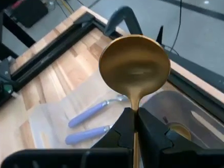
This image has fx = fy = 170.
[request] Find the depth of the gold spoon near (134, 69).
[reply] About 0.108 meters
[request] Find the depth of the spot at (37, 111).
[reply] About 0.422 meters
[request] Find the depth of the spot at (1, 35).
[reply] About 0.905 meters
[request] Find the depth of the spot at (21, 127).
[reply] About 0.416 meters
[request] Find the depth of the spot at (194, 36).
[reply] About 1.377 meters
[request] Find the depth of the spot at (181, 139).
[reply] About 0.064 meters
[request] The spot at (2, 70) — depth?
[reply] About 0.558 meters
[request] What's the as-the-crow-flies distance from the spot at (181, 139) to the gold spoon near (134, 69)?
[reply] About 0.055 meters
